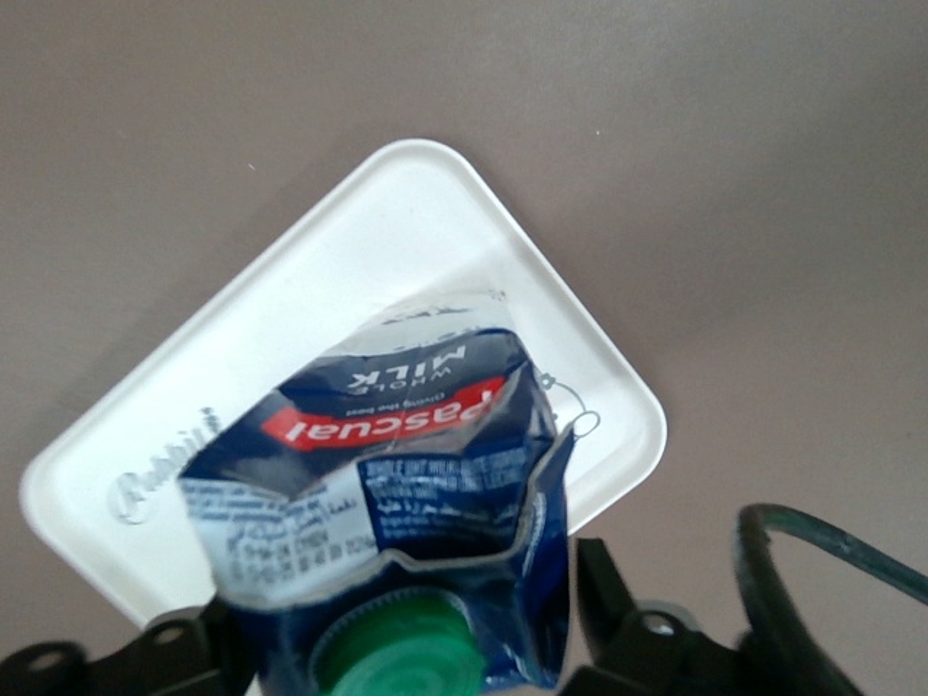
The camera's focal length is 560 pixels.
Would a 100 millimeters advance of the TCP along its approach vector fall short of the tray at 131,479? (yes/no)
yes
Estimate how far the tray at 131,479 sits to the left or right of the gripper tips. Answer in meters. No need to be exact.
left: 0.17 meters
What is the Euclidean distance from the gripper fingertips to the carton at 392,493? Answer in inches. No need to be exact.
3 inches
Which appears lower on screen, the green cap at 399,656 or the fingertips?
the green cap at 399,656
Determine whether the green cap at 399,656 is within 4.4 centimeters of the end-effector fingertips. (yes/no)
no
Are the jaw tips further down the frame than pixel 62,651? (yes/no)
no
